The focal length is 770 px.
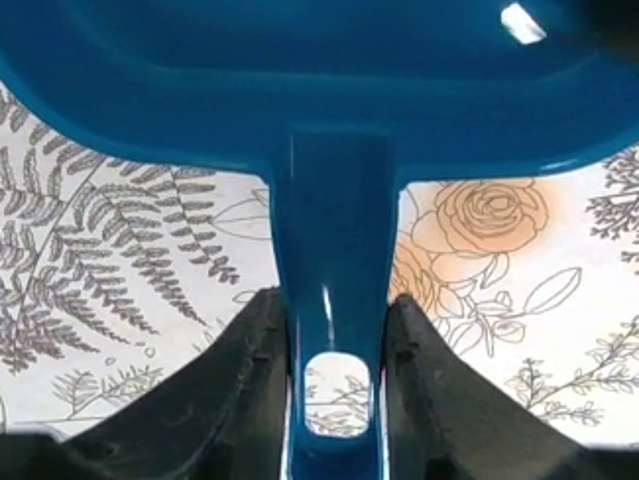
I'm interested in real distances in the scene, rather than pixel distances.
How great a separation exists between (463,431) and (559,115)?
0.06 m

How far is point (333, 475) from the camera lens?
5.99 inches

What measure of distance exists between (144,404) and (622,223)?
13.2 cm

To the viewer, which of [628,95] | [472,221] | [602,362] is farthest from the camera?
[602,362]

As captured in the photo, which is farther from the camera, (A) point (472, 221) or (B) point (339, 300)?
(A) point (472, 221)

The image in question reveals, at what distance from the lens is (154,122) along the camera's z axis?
124 millimetres

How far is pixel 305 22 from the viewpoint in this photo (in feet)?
0.43

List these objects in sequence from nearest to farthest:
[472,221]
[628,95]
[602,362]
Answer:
[628,95]
[472,221]
[602,362]

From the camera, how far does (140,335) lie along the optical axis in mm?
243

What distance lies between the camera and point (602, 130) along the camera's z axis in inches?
4.46

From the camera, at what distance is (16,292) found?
24.1 centimetres

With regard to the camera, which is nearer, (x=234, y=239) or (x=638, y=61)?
(x=638, y=61)

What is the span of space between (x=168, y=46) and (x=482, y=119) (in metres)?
0.06

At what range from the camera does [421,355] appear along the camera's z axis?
0.336ft

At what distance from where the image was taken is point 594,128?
0.377 ft

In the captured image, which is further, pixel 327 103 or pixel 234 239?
pixel 234 239

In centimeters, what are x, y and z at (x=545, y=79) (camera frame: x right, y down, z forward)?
(3.9, -2.8, 12.9)

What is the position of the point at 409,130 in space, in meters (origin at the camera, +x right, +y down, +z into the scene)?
(0.015, -0.018, 0.124)

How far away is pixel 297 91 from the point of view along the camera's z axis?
0.13 meters

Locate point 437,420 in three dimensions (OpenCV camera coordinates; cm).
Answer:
(1.2, 1.9, 8.0)

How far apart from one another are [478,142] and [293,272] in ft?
0.12

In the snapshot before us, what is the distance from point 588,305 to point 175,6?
13.0 centimetres

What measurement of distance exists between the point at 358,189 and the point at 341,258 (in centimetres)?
1.3
